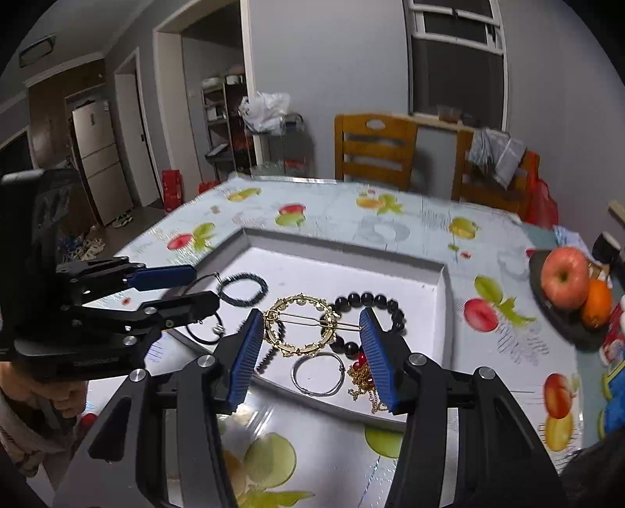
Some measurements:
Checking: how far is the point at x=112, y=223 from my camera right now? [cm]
I'd say 246.8 cm.
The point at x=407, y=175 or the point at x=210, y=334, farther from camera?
The point at x=407, y=175, it's more distant.
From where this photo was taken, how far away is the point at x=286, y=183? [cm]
Somewhere near 59.9 cm.
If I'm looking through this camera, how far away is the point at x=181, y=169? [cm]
Looks like 211.0 cm.
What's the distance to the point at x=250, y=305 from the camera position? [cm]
Its depth is about 27.2 cm.
